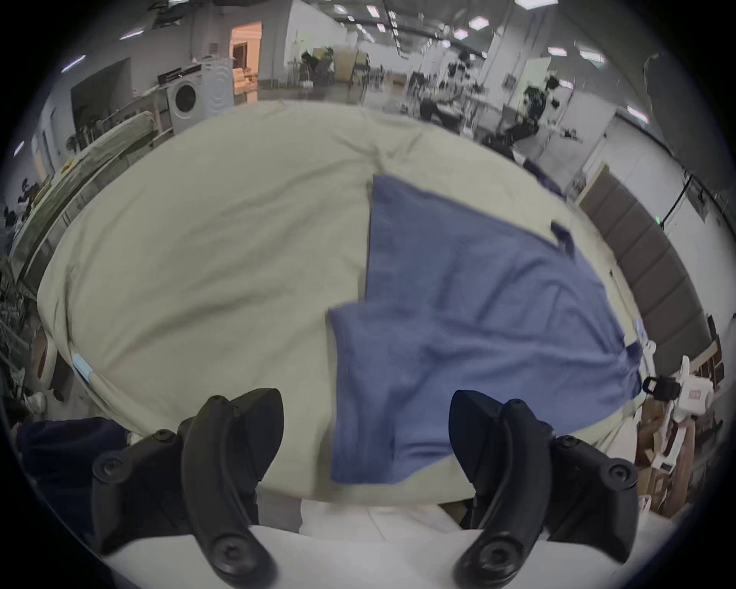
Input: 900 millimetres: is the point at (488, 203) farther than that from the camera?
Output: No.
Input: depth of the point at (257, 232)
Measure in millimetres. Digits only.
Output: 216
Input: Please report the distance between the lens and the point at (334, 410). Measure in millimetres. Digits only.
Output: 145
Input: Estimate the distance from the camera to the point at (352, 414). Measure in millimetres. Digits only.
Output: 144
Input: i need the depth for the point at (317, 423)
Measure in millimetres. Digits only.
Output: 137
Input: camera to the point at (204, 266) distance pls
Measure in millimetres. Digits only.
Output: 180
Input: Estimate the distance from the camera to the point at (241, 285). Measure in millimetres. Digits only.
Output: 180
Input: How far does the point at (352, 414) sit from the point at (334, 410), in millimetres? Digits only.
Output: 14
